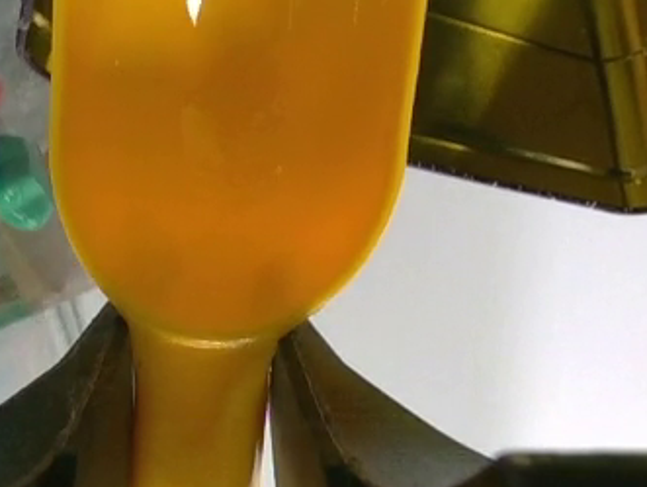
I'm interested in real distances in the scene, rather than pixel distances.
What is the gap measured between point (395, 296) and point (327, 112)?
0.589m

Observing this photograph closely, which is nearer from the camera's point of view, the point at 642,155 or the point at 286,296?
the point at 286,296

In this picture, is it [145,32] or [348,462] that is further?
[145,32]

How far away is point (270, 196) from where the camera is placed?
0.111m

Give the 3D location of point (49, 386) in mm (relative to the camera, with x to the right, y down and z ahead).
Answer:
(-35, 18, 95)

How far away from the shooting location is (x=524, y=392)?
0.662m

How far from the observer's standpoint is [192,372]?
0.389 feet

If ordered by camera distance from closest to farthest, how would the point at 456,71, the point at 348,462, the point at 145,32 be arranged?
the point at 348,462, the point at 145,32, the point at 456,71

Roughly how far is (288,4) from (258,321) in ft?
0.156

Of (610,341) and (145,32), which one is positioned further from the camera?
(610,341)

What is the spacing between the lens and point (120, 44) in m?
0.101

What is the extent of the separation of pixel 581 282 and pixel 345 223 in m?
0.539

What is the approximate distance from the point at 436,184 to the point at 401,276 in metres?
0.089

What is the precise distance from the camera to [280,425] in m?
0.109

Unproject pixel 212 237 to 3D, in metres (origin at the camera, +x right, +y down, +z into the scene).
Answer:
(-0.016, -0.001, 0.111)

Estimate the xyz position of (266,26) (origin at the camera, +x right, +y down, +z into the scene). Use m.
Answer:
(-0.008, -0.030, 0.103)

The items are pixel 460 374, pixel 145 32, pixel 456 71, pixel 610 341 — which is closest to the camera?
pixel 145 32

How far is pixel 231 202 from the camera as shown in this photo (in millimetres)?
110

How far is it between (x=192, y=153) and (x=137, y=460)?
50mm

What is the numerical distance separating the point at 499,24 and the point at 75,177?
15.2 centimetres

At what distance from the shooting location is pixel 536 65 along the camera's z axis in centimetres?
22.3

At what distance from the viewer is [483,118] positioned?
20.8cm

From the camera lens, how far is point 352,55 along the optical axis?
0.109 m
